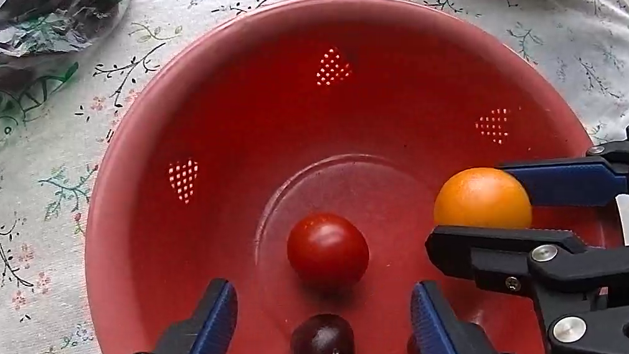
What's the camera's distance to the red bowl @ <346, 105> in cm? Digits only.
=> 17.1
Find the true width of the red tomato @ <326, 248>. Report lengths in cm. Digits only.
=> 3.1
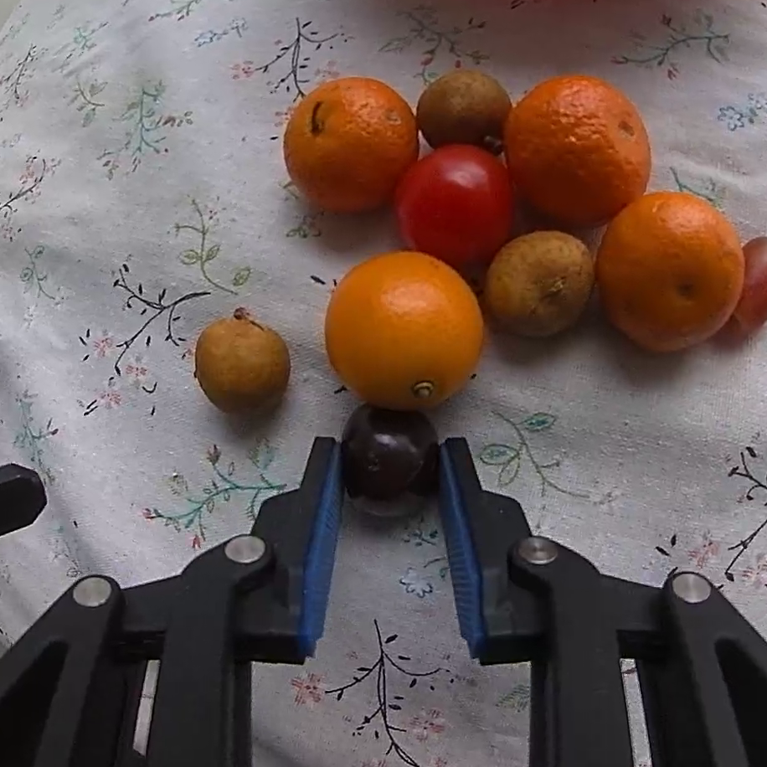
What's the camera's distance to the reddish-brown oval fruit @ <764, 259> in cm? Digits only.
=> 10.5
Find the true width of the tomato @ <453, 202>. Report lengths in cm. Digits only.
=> 2.8
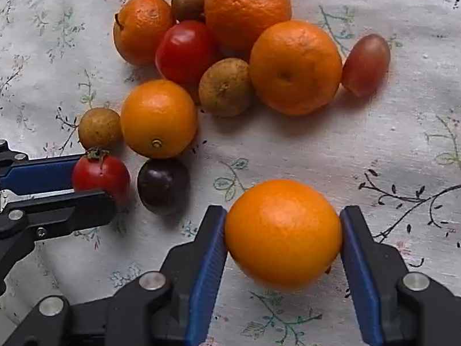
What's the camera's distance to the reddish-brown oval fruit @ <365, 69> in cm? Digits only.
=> 13.6
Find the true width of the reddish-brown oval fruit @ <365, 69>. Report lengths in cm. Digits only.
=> 1.6
